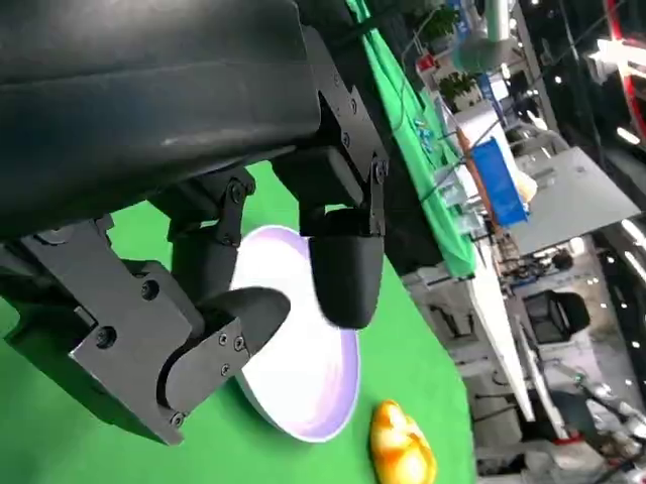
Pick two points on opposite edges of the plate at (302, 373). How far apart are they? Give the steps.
Actual size: about 19.8 cm
Edges: (289, 228), (303, 441)
Apparent size = sqrt((303 - 289)^2 + (441 - 228)^2) = 213 px
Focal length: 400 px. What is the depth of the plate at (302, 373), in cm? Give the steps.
Depth = focal length * actual size / apparent size = 400 * 19.8 / 213 = 37.2 cm
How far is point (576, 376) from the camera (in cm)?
263.5
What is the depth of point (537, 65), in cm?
427.4
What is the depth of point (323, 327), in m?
0.429
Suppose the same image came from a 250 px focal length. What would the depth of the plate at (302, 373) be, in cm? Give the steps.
Depth = focal length * actual size / apparent size = 250 * 19.8 / 213 = 23.2 cm
